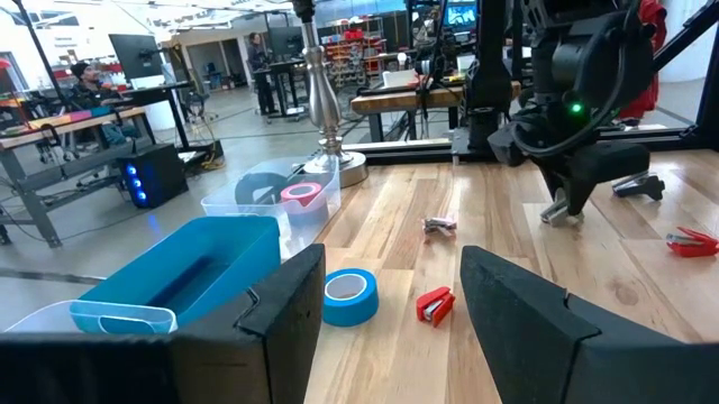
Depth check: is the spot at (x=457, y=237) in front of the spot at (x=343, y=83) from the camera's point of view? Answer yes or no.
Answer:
Yes
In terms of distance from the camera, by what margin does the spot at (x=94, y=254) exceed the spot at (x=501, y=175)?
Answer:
Roughly 2025 millimeters.
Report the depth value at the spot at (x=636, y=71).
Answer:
The spot at (x=636, y=71) sits about 314 millimeters away.
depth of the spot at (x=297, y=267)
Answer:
The spot at (x=297, y=267) sits about 88 millimeters away.
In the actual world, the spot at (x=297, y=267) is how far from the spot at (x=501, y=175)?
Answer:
632 millimeters or so.
